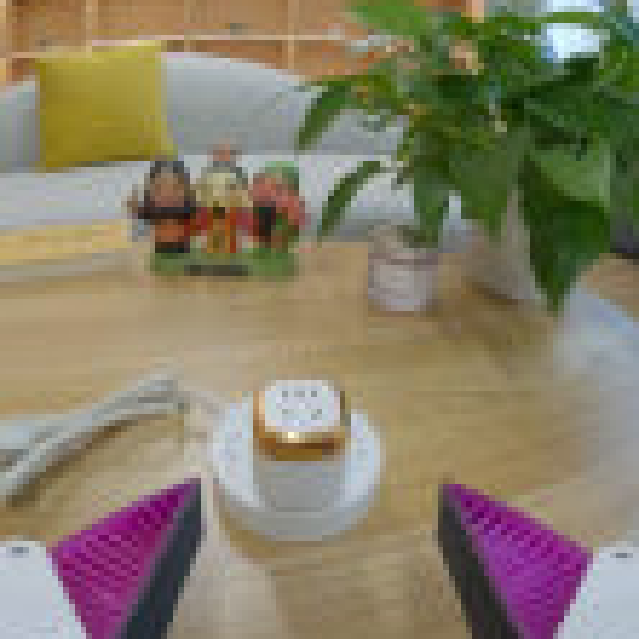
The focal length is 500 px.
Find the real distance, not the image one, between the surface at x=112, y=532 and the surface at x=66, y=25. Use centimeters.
306.0 centimetres.
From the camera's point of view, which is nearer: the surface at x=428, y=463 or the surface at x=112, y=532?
The surface at x=112, y=532.
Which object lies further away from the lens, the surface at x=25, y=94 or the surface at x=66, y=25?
The surface at x=66, y=25.
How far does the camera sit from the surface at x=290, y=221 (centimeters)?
52.9 centimetres.
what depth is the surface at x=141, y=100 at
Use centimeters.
125.9 centimetres.
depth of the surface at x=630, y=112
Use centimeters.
33.2 centimetres.
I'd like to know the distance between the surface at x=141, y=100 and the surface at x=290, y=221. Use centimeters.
100.6 centimetres.
